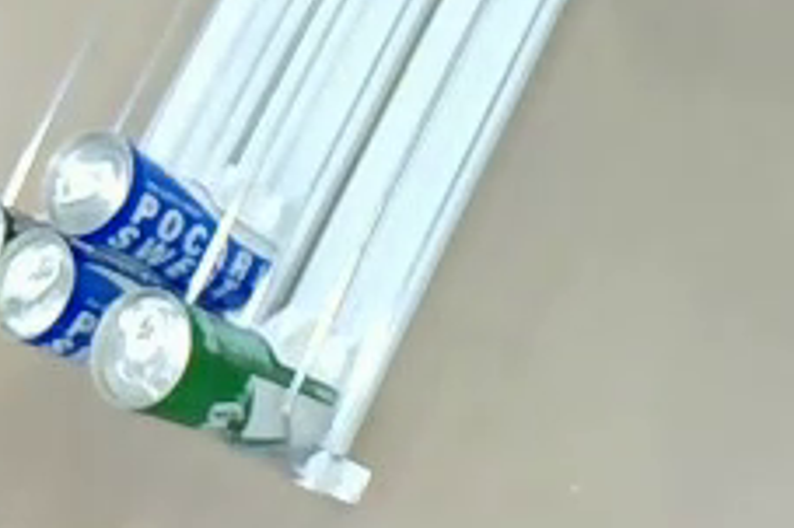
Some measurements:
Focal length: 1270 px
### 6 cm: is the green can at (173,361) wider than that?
no

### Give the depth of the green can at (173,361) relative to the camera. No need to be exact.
Somewhere near 50 cm.

